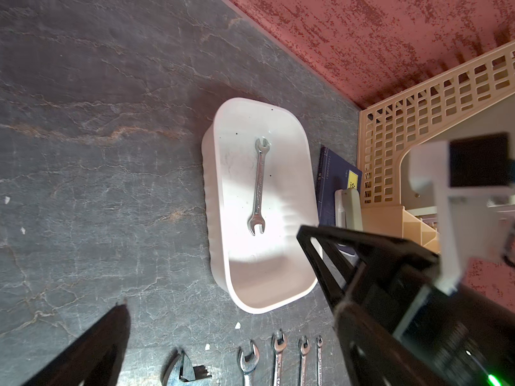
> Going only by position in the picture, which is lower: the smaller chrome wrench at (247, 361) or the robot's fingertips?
the smaller chrome wrench at (247, 361)
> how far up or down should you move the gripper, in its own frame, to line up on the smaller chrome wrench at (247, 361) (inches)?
9.8 inches down
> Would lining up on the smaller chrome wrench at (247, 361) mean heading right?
yes
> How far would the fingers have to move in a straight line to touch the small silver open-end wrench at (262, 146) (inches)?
roughly 11.7 inches
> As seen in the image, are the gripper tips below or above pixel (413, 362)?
above
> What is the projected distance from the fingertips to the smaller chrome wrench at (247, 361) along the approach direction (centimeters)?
roughly 10.9 centimeters
